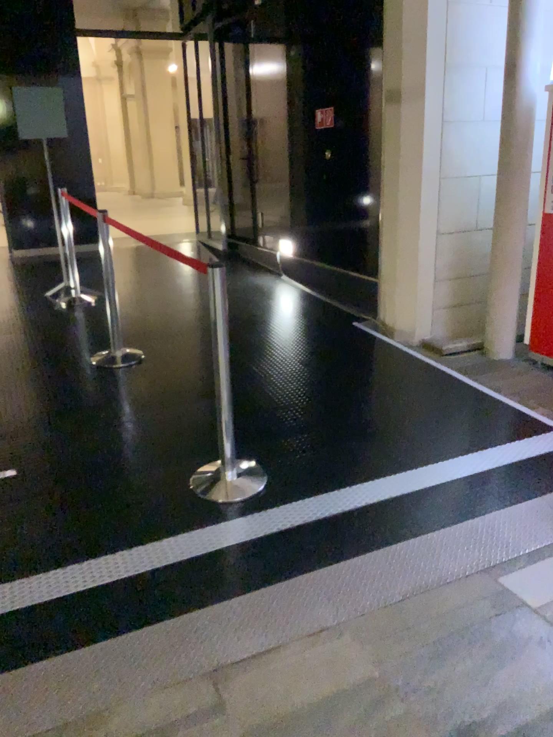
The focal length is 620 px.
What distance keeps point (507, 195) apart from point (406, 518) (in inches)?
101

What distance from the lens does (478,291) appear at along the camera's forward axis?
4.91m

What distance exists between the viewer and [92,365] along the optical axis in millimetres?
3982

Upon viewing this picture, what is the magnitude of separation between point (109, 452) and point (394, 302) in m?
2.63

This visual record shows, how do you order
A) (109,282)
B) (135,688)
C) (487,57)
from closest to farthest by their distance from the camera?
1. (135,688)
2. (109,282)
3. (487,57)

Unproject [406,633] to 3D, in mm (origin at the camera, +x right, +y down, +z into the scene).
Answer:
(418, 873, 1968)

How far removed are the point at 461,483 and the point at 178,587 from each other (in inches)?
53.7

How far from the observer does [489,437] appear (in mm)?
3193

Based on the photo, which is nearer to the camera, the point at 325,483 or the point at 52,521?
the point at 52,521

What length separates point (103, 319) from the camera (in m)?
4.10

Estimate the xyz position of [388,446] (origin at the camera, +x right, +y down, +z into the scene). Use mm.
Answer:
(577, 436, 3127)

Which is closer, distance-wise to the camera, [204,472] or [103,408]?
[204,472]

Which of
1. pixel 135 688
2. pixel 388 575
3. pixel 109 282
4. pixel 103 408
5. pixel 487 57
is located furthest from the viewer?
pixel 487 57

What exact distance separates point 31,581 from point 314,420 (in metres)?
1.69

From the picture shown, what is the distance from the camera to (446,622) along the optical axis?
6.59 feet

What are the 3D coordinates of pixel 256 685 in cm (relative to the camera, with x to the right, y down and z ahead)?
(-6, 94, 179)

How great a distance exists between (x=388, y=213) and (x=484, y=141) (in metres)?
0.88

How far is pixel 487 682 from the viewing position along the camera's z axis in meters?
1.78

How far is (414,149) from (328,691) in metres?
3.69

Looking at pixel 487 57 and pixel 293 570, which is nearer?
pixel 293 570

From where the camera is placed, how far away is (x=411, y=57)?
13.9ft

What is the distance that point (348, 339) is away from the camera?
460 centimetres

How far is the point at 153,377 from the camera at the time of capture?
3869 millimetres
